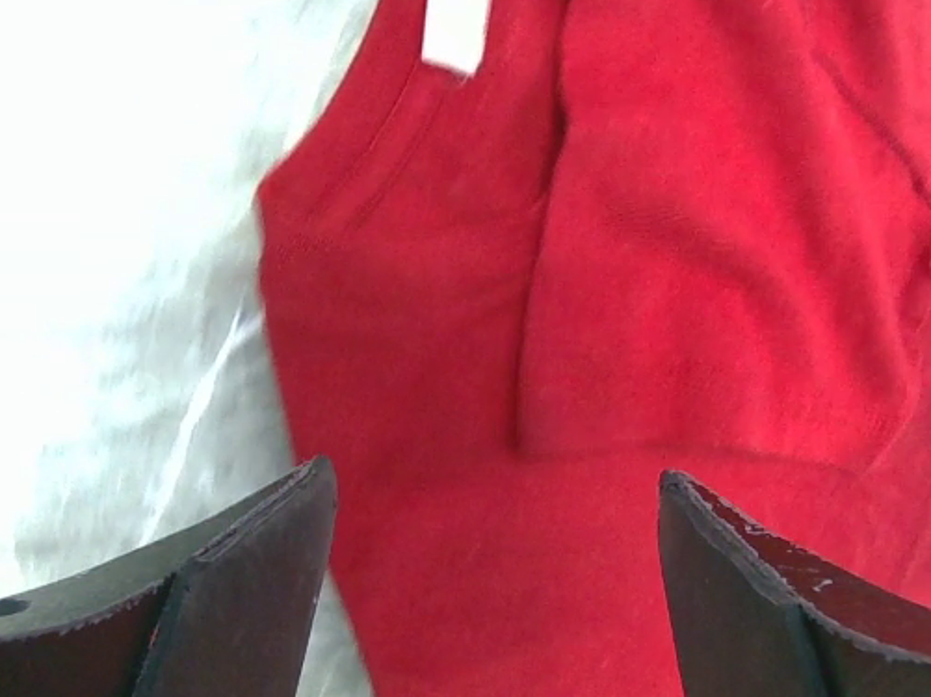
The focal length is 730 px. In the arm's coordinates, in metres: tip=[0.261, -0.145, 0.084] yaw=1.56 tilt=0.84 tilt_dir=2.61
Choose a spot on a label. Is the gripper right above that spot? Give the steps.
Label: pixel (461, 2)
Where the gripper would land: (387, 419)
Error right in the image: about 0.020 m
Error up in the image: about 0.112 m
Image right, in the arm's axes = (cos(yaw), sin(yaw)) = (cos(1.56), sin(1.56)) = (0.011, 1.000)
Image up, in the arm's axes = (-sin(yaw), cos(yaw)) = (-1.000, 0.011)
Move = error right * image right + error up * image up = 0.020 * (0.011, 1.000) + 0.112 * (-1.000, 0.011) = (-0.112, 0.021) m
New position = tip + move = (0.261, -0.145) + (-0.112, 0.021) = (0.149, -0.124) m
Length of the move = sqrt((-0.112)^2 + 0.021^2) = 0.114 m
Lined up (within 0.02 m)? 0.114 >= 0.02, so no
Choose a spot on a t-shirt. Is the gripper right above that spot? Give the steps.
T-shirt: pixel (471, 560)
Where the gripper would land: (387, 419)
Error right in the image: about 0.027 m
Error up in the image: about -0.049 m
Image right, in the arm's axes = (cos(yaw), sin(yaw)) = (cos(1.56), sin(1.56)) = (0.011, 1.000)
Image up, in the arm's axes = (-sin(yaw), cos(yaw)) = (-1.000, 0.011)
Move = error right * image right + error up * image up = 0.027 * (0.011, 1.000) + (-0.049) * (-1.000, 0.011) = (0.049, 0.026) m
New position = tip + move = (0.261, -0.145) + (0.049, 0.026) = (0.310, -0.119) m
Length of the move = sqrt(0.049^2 + 0.026^2) = 0.055 m
Lined up (within 0.02 m)? 0.055 >= 0.02, so no
